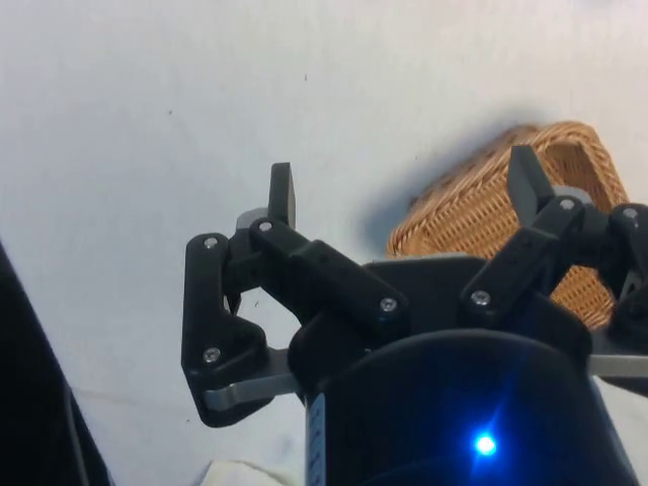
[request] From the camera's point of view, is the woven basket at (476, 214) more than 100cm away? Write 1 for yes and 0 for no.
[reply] 0
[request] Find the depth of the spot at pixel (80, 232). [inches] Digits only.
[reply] 22.6
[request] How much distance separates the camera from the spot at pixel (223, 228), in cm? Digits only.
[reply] 58.2
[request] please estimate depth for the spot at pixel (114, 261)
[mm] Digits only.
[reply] 598
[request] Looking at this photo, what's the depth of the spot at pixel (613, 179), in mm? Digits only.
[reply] 508
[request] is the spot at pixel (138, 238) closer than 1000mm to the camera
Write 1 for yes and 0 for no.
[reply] 1
